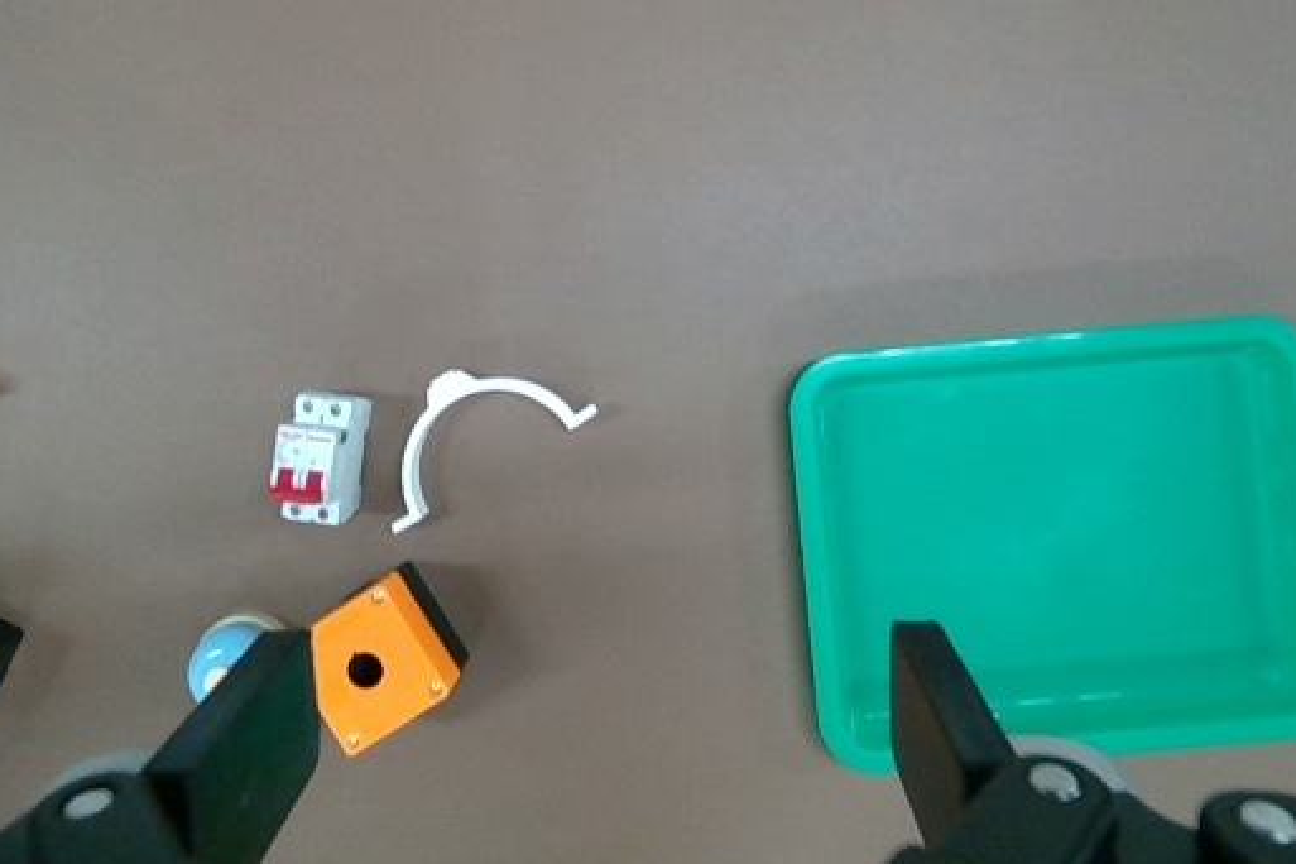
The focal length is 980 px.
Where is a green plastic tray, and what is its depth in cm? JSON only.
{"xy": [1102, 498], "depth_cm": 62.8}
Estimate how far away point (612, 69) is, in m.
0.643
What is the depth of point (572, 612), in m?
0.636
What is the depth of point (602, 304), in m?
0.640
